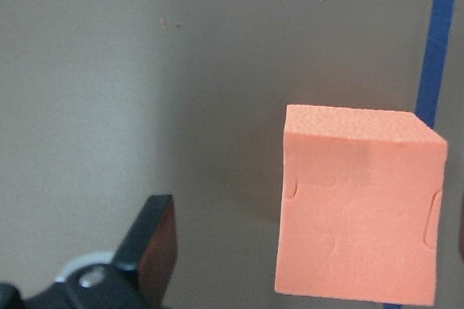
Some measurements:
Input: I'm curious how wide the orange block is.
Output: about 0.06 m
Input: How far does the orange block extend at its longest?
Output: about 0.08 m
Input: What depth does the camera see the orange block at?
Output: about 0.17 m
